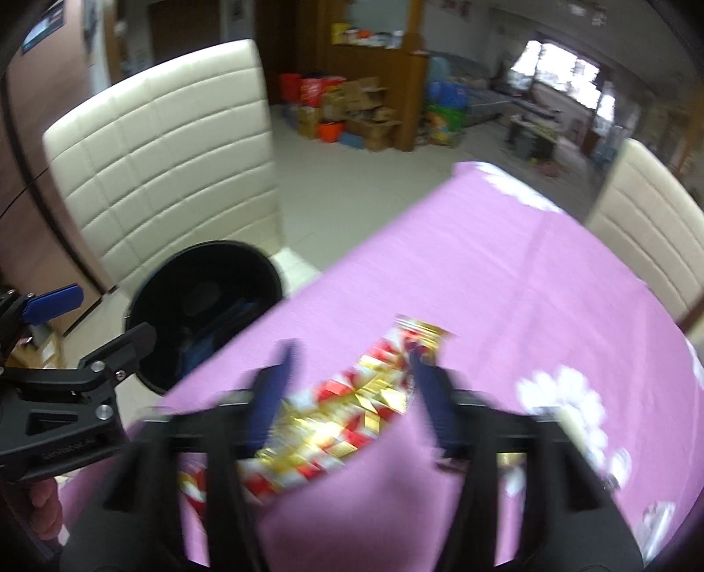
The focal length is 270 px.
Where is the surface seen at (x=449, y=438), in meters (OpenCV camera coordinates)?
(0.029, 0.046, 0.067)

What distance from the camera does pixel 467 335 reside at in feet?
0.678

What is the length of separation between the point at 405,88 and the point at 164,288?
206.3 cm

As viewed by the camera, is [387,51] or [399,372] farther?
[387,51]

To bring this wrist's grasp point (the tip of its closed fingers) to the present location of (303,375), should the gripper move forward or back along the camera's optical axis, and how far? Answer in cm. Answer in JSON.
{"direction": "forward", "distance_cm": 5.4}

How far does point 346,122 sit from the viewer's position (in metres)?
1.915

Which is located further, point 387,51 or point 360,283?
point 387,51

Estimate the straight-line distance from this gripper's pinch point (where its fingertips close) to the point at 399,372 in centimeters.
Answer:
5.1

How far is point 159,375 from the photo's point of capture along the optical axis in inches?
10.42

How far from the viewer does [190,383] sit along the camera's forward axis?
0.172 m

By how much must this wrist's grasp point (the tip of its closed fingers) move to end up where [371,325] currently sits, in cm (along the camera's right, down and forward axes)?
(1.4, -0.3, 8.1)

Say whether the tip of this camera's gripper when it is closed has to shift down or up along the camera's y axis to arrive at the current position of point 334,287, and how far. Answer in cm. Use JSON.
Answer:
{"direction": "up", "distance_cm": 3.2}

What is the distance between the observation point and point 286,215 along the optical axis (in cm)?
144.6

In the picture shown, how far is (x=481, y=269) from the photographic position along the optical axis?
0.829 ft

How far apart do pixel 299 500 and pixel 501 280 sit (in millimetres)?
259

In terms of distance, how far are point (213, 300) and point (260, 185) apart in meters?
0.244

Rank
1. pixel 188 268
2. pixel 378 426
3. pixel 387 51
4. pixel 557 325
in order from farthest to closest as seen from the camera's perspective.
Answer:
pixel 387 51
pixel 188 268
pixel 557 325
pixel 378 426

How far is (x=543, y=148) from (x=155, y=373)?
131.56 inches

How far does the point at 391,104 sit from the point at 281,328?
7.070 feet

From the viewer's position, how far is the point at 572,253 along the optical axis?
284 millimetres

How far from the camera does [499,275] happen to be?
0.249 meters

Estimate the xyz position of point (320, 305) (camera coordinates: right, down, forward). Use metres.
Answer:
(-0.025, 0.018, 0.220)

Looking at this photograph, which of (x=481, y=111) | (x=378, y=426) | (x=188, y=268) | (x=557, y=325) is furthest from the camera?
(x=481, y=111)

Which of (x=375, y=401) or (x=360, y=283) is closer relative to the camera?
(x=375, y=401)

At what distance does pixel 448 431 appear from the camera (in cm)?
6.9

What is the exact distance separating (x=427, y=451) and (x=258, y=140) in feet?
1.668

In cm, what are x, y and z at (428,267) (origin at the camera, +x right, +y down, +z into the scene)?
(7.3, -1.4, 25.0)
